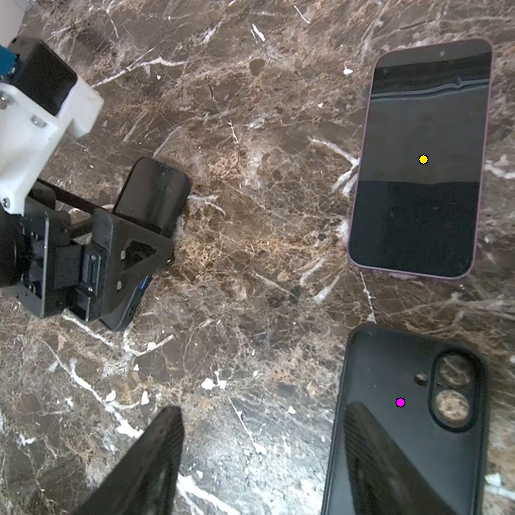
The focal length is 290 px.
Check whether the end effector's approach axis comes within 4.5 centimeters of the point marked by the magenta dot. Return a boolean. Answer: False
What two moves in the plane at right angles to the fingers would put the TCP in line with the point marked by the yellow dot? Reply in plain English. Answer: You'd go 10.5 centimeters right and 5.5 centimeters up.
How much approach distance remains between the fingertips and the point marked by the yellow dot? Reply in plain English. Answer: Approx. 12.9 centimeters.
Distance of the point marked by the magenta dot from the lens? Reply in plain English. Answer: 16.8 centimeters, roughly.
